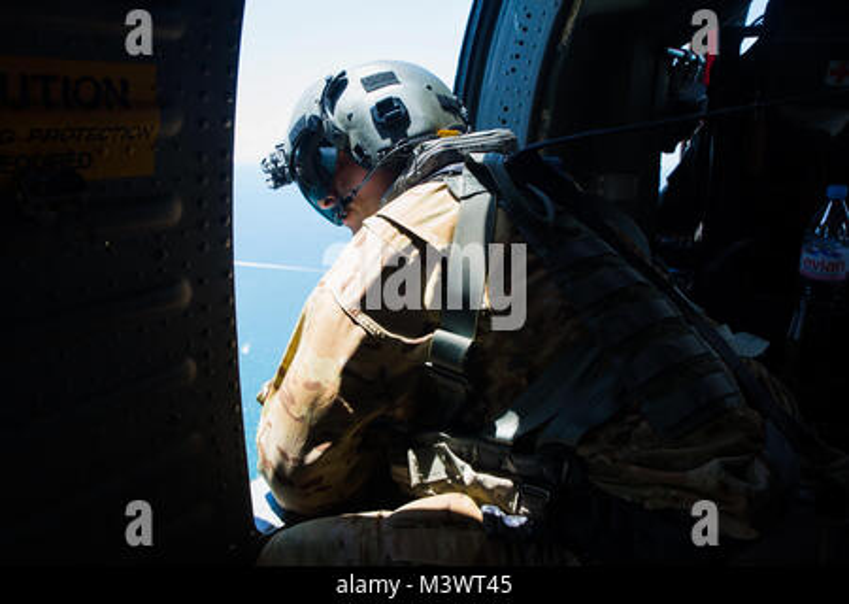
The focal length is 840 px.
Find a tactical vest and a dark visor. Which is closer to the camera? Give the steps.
Tactical vest: at (582, 372), depth ≈ 111.1 cm
Dark visor: at (314, 165), depth ≈ 154.9 cm
Depths: 111.1 < 154.9
Closer to the camera: tactical vest
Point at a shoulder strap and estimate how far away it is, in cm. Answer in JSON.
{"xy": [461, 293], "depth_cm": 111.2}
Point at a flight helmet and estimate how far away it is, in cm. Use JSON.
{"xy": [361, 125], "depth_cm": 144.9}
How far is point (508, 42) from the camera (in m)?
2.04
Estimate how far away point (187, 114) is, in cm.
91.2
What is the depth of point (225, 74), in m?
0.92
